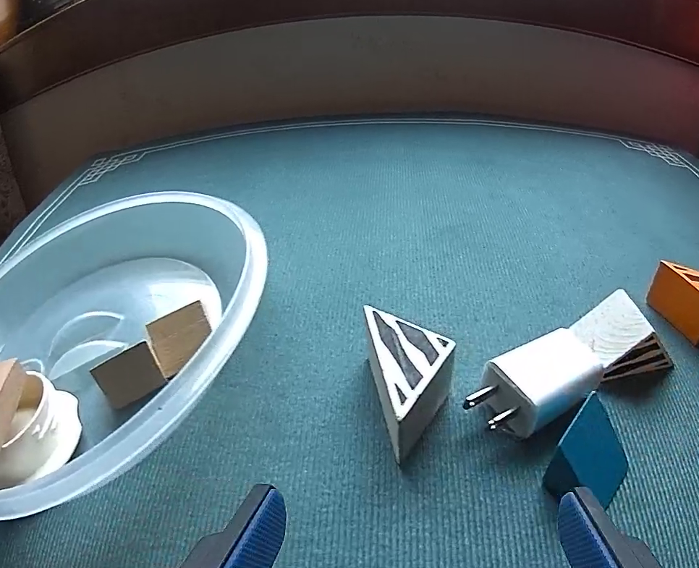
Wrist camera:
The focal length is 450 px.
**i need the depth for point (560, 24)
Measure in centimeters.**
about 43.2 centimeters

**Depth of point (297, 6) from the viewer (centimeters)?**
about 45.1 centimeters

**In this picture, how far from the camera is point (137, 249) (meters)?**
about 0.277 meters

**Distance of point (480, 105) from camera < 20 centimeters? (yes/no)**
no

